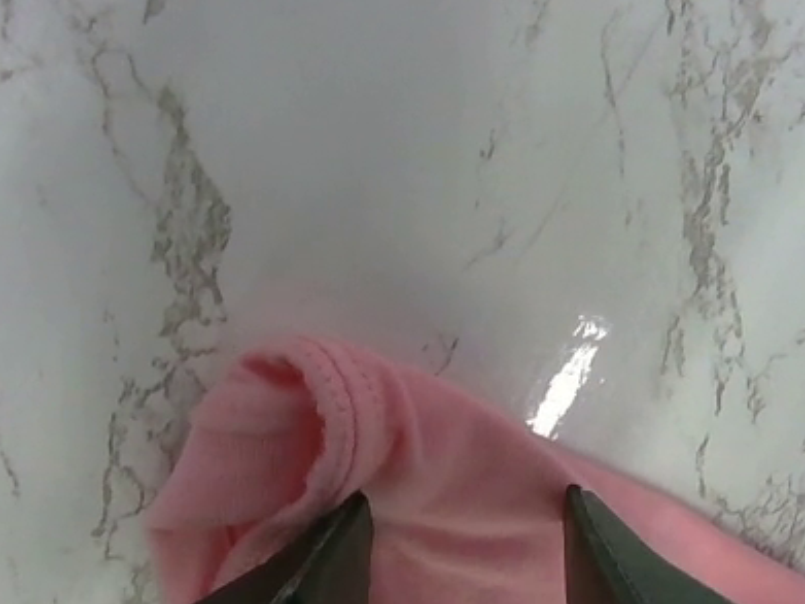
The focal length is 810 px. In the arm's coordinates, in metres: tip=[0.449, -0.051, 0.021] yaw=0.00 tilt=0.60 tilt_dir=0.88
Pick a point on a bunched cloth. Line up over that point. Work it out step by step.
Bunched cloth: pixel (470, 479)
Going straight down, the gripper lands at: (462, 510)
Gap right in the picture: about 0.002 m
Gap up in the picture: about 0.006 m
Picture right, in the arm's axes = (cos(yaw), sin(yaw)) = (cos(0.00), sin(0.00)) = (1.000, 0.000)
Picture up, in the arm's axes = (-sin(yaw), cos(yaw)) = (0.000, 1.000)
Move = gap right * picture right + gap up * picture up = 0.002 * (1.000, 0.000) + 0.006 * (0.000, 1.000) = (0.002, 0.006) m
Target = tip + move = (0.449, -0.051) + (0.002, 0.006) = (0.451, -0.045) m
Distance to move = sqrt(0.002^2 + 0.006^2) = 0.006 m
Lined up already (within 0.02 m)? 0.006 < 0.02, so yes
